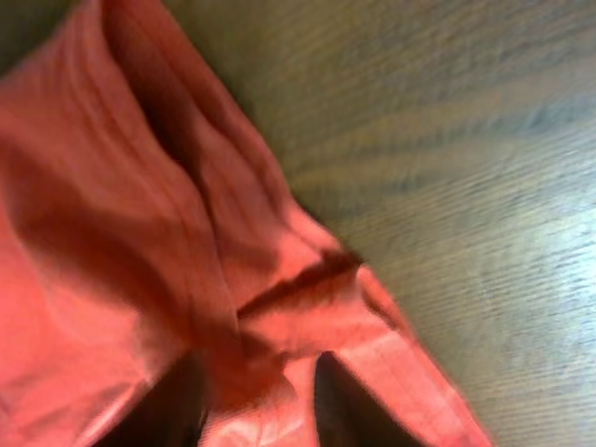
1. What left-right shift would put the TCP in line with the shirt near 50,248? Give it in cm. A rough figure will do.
Something like 7 cm to the left.
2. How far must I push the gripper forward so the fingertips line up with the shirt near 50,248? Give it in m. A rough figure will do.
That'd be 0.05 m.
